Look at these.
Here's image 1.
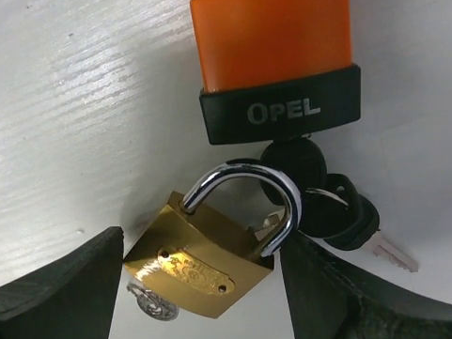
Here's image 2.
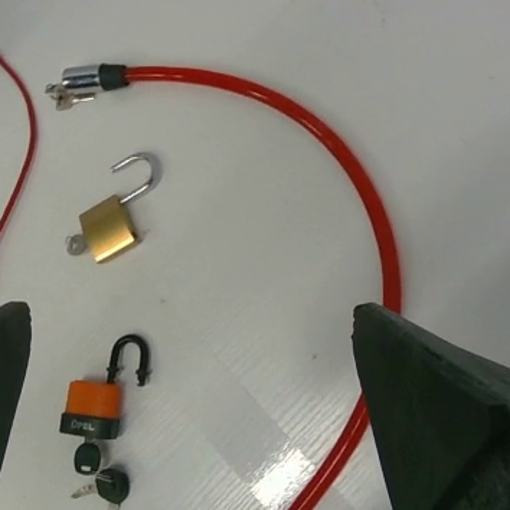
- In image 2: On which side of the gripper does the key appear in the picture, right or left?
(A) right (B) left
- (B) left
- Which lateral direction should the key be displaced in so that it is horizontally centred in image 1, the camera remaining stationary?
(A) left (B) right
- (A) left
